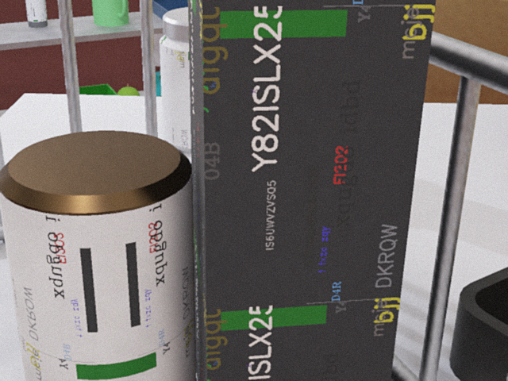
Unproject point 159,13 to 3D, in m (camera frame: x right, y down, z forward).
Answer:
(-0.246, -0.458, 1.917)

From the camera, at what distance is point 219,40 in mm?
211

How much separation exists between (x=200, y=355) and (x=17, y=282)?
3.33 inches

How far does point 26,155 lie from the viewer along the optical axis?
10.12 inches

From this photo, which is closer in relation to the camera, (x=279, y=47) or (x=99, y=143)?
(x=279, y=47)

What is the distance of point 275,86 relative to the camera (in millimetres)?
219

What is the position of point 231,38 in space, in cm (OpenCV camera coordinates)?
(-0.6, -4.3, 21.1)

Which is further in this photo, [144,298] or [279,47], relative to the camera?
[144,298]

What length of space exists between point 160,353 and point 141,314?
0.066 ft

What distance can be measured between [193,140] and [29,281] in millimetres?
80

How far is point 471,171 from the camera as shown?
1.833 feet

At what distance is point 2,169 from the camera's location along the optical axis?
0.826ft

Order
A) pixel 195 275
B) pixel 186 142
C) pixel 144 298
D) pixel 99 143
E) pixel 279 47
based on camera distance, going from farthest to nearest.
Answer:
1. pixel 186 142
2. pixel 195 275
3. pixel 99 143
4. pixel 144 298
5. pixel 279 47

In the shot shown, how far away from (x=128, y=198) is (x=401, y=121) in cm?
8.8

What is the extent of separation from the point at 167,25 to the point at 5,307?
255mm

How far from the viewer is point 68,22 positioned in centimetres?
41.1

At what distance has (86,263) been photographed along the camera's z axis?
234 millimetres

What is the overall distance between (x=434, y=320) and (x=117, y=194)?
0.140 meters

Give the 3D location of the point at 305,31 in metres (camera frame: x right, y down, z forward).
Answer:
(0.015, -0.046, 0.213)

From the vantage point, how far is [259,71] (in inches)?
8.53

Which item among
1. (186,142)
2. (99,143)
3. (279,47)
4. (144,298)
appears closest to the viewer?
(279,47)

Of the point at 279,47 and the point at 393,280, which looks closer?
the point at 279,47

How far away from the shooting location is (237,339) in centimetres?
25.6
